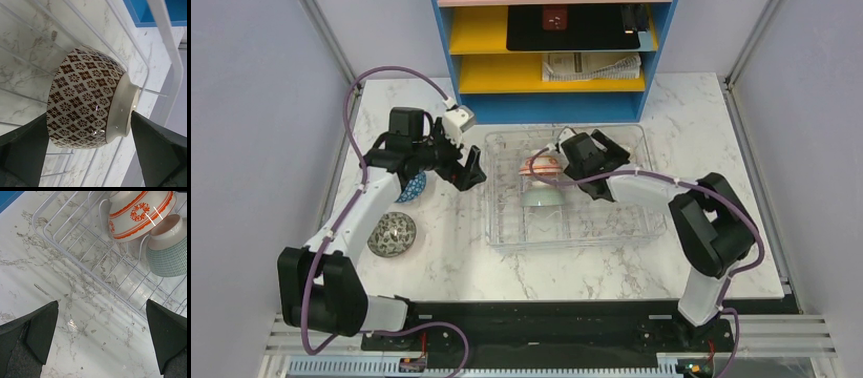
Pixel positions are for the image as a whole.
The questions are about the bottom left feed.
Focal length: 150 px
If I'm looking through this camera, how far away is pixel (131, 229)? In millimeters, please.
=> approximately 214 mm
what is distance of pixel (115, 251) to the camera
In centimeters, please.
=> approximately 29.5 cm
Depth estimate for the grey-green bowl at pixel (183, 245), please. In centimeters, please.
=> approximately 20.5 cm
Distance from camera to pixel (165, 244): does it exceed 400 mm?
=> nope
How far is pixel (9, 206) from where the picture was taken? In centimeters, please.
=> approximately 31.3 cm
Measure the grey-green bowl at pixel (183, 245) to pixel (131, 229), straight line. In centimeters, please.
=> approximately 7.6 cm
